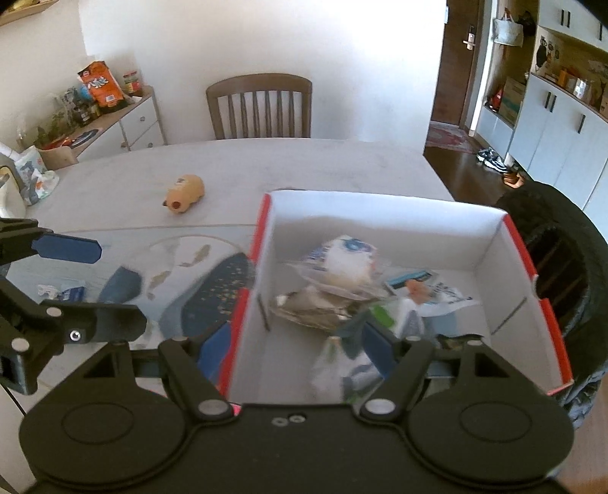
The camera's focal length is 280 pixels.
How far from the camera would you say pixel x=199, y=298 is? Roughly is fine. Say it as you would aloud.
Answer: three hundred twenty-seven millimetres
Is distance camera to pixel x=217, y=107 smaller than 700 millimetres? Answer yes or no.
Answer: no
What's the distance to pixel x=255, y=336 from the camera position? Roughly is fine. Say it as you would aloud.
Answer: two hundred thirty-two millimetres
Please tell me the depth of pixel x=294, y=394 as seen from the camera. Roughly is fine. Say it as you would aloud.
Answer: two hundred forty-seven millimetres
From where this photo was taken, how far away is pixel x=371, y=295? Roughly is fine. Say it as you would aloud.
Answer: two hundred fifty millimetres
